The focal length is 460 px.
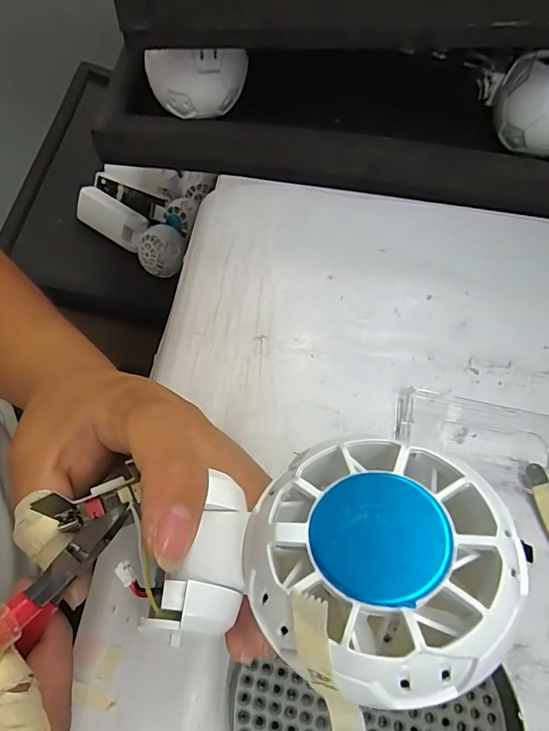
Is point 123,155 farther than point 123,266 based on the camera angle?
No

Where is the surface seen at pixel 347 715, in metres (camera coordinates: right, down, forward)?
(0.017, 0.085, 0.103)

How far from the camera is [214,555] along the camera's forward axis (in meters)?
0.11

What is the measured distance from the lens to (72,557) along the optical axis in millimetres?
126

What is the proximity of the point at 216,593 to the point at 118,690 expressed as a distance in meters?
0.12

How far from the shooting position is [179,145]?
326mm

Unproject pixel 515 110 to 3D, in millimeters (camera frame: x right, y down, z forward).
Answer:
(138, -146, 338)

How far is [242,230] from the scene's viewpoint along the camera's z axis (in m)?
0.30

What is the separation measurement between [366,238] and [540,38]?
118mm

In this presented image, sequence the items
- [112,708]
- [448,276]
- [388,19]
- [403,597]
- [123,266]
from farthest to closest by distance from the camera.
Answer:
[123,266] → [448,276] → [388,19] → [112,708] → [403,597]

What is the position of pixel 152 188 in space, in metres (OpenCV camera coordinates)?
(-0.181, -0.234, 0.677)

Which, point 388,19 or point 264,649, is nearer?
point 264,649

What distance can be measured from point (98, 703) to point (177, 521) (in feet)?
0.44

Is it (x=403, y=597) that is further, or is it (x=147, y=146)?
(x=147, y=146)

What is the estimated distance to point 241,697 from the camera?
0.17 meters

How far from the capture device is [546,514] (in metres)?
0.24

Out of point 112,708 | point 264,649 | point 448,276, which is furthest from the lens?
point 448,276

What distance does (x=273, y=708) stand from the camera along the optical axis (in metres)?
0.17

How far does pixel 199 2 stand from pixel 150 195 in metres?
0.44

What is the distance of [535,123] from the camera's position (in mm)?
337

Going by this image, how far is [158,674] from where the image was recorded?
178 mm

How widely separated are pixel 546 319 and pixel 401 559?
0.865 feet

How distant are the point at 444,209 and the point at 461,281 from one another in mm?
63
